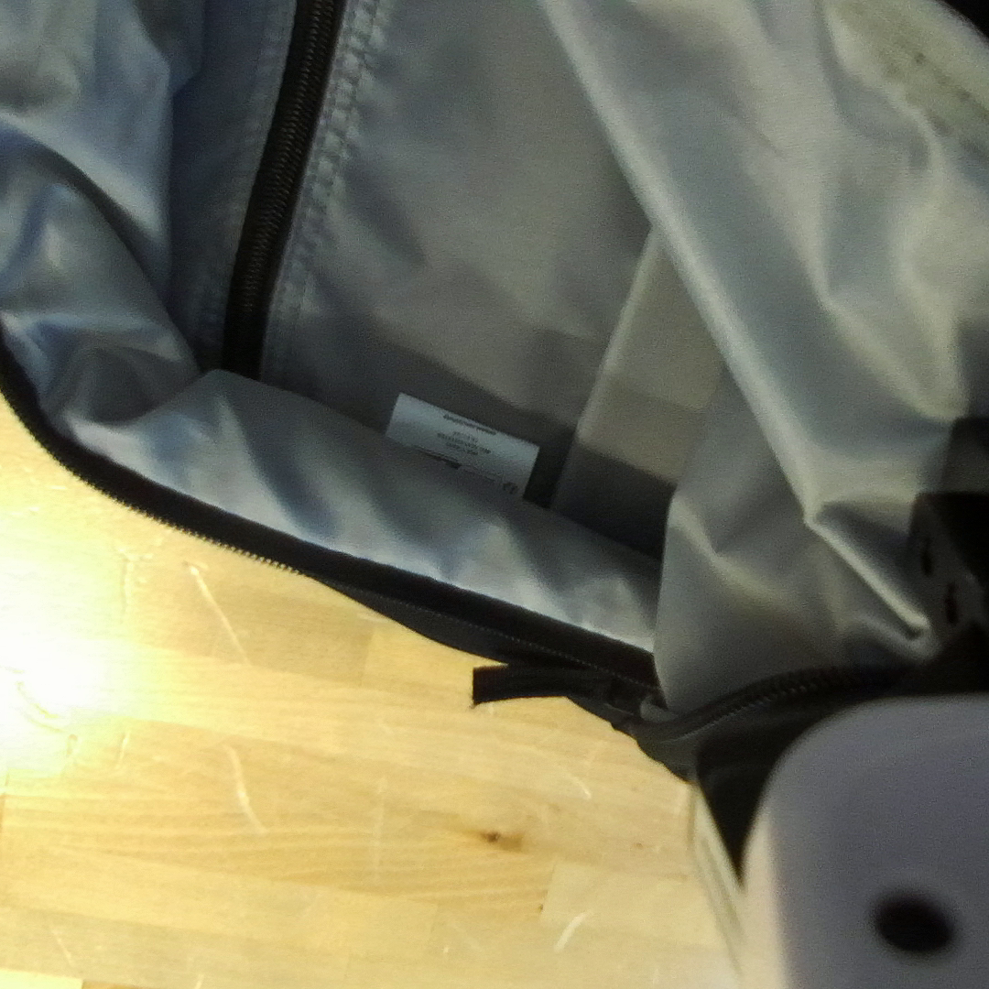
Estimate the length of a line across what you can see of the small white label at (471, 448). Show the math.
Physical size ≈ 4.5 cm
Edges: (391, 417), (531, 472)
Apparent size = sqrt((531 - 391)^2 + (472 - 417)^2) = 150 px
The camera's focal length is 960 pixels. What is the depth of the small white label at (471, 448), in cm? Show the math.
Depth = focal length * physical size / apparent size = 960 * 4.5 / 150 = 28.8 cm
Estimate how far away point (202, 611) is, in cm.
33.3
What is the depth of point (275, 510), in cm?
24.5
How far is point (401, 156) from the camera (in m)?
0.273
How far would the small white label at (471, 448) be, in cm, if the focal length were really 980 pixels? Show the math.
Depth = focal length * physical size / apparent size = 980 * 4.5 / 150 = 29.4 cm
